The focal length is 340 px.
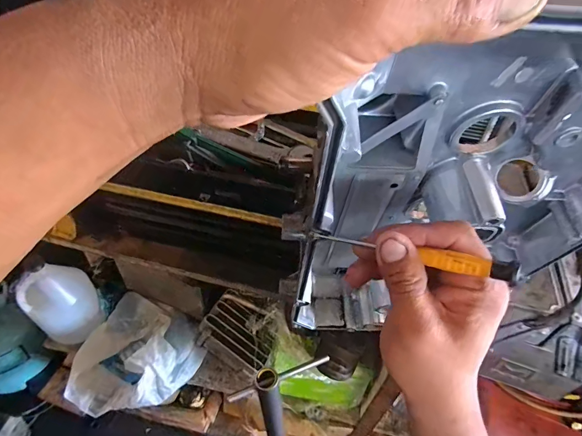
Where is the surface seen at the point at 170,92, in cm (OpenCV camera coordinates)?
(-3.6, -3.8, 10.3)

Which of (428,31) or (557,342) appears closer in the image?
(428,31)

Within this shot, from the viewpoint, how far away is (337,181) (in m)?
0.278

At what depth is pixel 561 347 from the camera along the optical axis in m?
0.406

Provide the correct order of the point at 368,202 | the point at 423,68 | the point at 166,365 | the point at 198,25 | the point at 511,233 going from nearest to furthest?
the point at 198,25, the point at 423,68, the point at 368,202, the point at 511,233, the point at 166,365

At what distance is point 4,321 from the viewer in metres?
1.120

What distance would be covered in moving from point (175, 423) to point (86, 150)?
4.231ft

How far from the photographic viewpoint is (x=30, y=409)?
1.243 meters

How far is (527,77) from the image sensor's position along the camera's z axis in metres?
0.203

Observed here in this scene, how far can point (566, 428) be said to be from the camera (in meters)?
0.800

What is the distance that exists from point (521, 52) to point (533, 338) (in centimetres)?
36.9

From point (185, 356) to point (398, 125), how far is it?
85.3cm

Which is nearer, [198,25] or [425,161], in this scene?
[198,25]

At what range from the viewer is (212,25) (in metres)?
0.089

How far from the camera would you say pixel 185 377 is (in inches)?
34.81

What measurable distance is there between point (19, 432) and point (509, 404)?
4.667 feet

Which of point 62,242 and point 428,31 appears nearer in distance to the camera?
point 428,31

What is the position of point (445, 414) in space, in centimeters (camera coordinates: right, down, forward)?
(9.5, 12.1, 21.1)

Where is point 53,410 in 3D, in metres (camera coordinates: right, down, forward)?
(-0.815, 0.663, 1.215)

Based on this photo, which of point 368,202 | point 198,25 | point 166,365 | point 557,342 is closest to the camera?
point 198,25

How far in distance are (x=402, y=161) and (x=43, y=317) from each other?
96.5 centimetres

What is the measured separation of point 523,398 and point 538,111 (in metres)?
0.909

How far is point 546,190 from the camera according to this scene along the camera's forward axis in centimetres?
25.9
